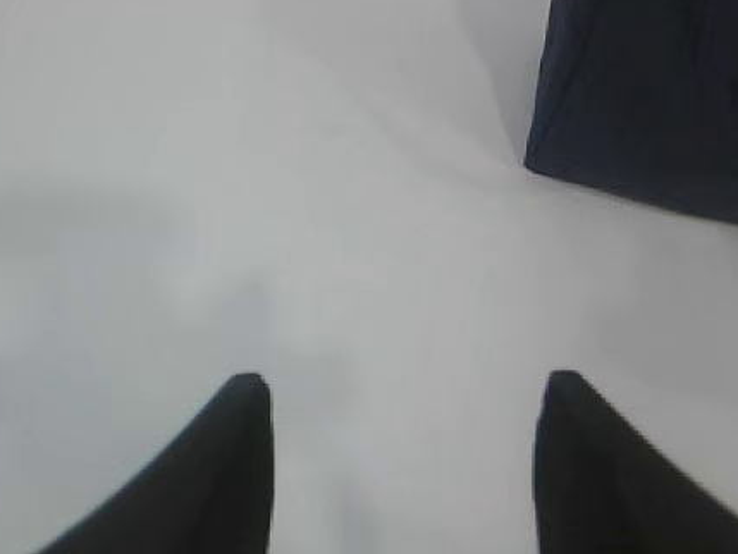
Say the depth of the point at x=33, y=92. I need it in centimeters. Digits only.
41.8
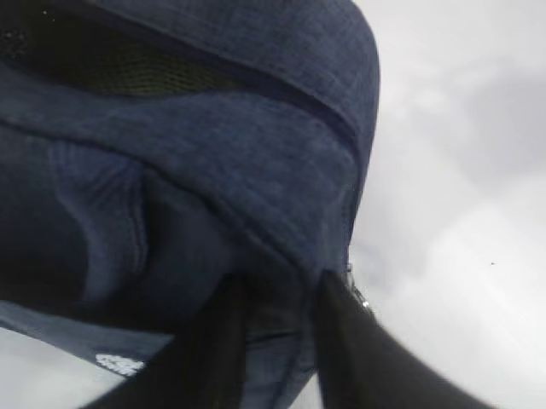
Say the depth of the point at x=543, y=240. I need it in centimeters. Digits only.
25.2
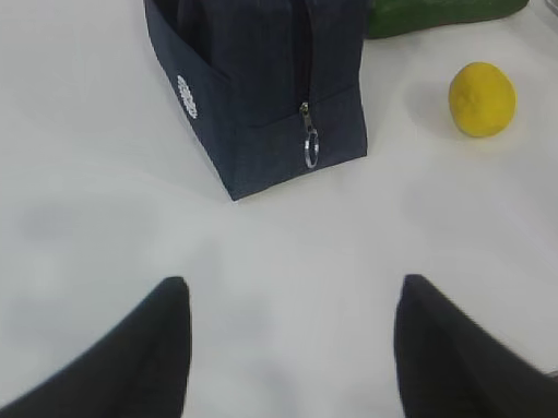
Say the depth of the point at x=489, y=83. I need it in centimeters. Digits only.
42.4
